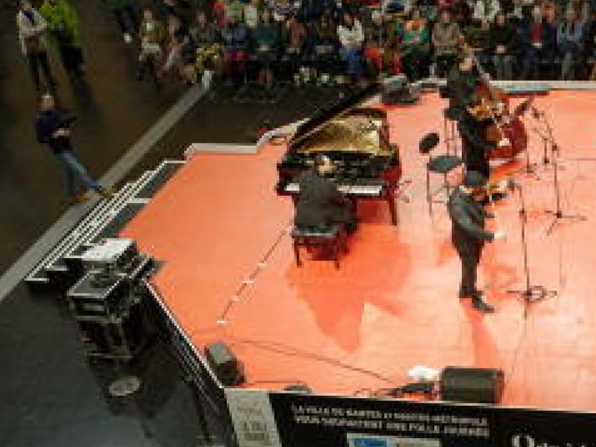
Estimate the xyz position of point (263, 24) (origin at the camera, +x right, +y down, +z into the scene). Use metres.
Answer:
(-0.53, -3.07, 17.85)

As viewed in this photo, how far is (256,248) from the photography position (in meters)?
12.7

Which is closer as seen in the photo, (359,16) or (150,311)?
(150,311)

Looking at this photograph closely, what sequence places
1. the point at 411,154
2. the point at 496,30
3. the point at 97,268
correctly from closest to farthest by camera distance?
the point at 97,268, the point at 411,154, the point at 496,30

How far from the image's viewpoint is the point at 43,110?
1433cm

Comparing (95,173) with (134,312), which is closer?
(134,312)

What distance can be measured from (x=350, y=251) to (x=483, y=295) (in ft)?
5.85

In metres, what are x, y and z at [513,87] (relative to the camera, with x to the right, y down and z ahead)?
(2.95, -1.87, 15.76)

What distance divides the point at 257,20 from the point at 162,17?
3151 mm

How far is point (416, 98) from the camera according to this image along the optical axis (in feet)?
52.7

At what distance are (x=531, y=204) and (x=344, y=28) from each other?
571 centimetres

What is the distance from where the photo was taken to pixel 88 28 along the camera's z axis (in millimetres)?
22156

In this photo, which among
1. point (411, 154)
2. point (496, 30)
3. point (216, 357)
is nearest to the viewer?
point (216, 357)

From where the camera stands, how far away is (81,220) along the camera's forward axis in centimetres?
1447

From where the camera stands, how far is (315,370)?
10471 mm

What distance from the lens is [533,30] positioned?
1651cm

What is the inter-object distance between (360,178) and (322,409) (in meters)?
3.81

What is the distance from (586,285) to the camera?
36.4 ft

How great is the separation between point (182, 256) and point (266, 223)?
1.09 m

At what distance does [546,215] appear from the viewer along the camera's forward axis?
1244 centimetres

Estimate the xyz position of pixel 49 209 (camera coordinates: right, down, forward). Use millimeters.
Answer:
(-3177, -177, 14952)

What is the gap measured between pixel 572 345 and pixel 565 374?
429mm

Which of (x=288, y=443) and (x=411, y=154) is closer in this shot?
(x=288, y=443)
